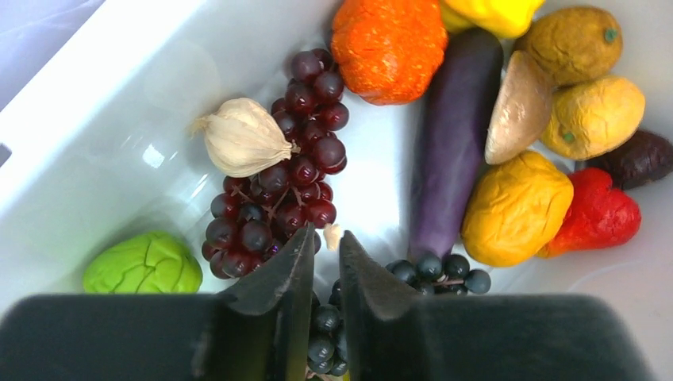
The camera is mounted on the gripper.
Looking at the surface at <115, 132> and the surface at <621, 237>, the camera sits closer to the surface at <115, 132>.
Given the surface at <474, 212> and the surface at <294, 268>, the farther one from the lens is the surface at <474, 212>.
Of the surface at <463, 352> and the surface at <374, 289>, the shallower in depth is the surface at <463, 352>.
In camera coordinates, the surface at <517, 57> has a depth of 8 in.
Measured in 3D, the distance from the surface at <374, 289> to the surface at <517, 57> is 8 in.
